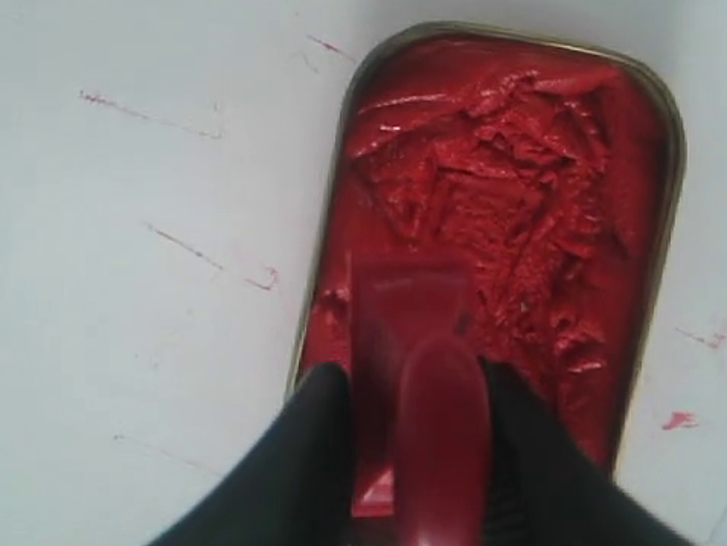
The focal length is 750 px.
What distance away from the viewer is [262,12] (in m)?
0.205

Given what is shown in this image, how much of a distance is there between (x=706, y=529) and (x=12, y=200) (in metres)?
0.214

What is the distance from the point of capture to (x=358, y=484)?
0.371 feet

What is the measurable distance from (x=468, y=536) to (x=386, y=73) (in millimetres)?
127

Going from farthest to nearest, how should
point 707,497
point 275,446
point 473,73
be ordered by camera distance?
1. point 707,497
2. point 473,73
3. point 275,446

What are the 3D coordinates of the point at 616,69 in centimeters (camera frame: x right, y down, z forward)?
(6.4, -5.1, 18.4)

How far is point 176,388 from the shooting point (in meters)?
0.220

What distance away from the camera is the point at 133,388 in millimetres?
222

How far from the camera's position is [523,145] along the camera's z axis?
0.188 meters

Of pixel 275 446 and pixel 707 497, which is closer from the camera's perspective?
pixel 275 446

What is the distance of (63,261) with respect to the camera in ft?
0.722

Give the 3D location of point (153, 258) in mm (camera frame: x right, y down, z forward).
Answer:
(-59, -4, 216)

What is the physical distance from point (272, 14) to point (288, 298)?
0.079 m

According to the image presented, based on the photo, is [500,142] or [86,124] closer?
[500,142]

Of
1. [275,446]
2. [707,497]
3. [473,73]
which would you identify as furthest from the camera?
[707,497]

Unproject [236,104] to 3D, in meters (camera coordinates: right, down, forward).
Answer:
(-0.035, -0.047, 0.208)

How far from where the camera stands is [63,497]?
229mm

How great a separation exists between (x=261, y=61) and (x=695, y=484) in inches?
6.55

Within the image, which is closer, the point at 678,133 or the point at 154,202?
the point at 678,133

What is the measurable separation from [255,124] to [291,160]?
1.4 cm

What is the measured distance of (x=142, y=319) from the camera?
0.219 m

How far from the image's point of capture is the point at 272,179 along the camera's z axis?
8.23 inches
